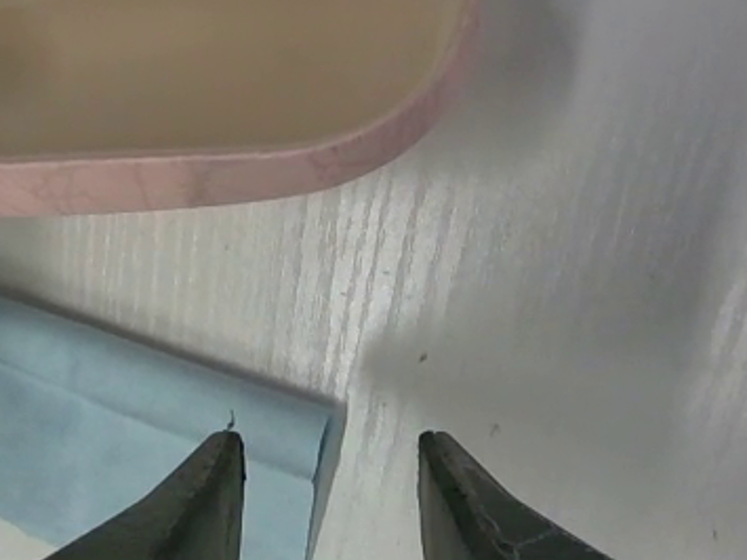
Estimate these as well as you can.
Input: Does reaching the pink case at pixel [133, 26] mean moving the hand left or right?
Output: Left
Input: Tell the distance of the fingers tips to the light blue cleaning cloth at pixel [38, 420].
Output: ~3.9 inches
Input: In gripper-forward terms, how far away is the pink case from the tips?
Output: ~3.1 inches
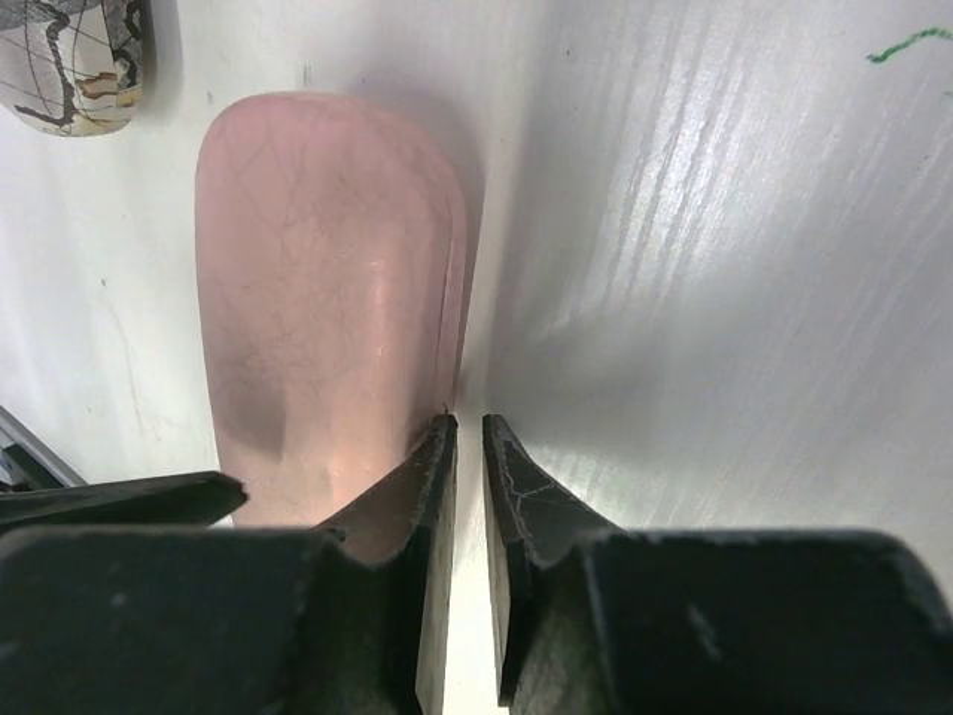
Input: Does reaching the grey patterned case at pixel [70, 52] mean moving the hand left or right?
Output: Left
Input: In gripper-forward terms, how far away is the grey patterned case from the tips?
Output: ~3.0 inches
